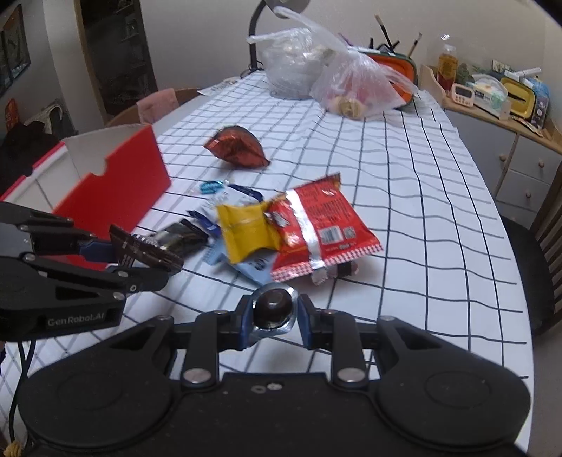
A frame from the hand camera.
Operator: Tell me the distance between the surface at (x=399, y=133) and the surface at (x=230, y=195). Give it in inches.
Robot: Close to 14.9 in.
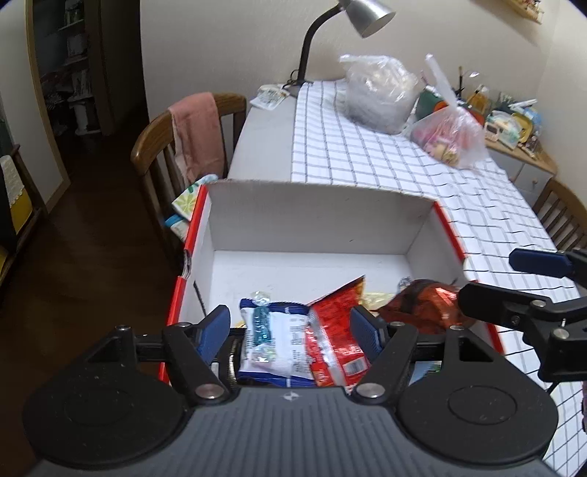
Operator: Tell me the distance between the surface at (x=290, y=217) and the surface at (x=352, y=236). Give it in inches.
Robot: Close to 3.5 in.
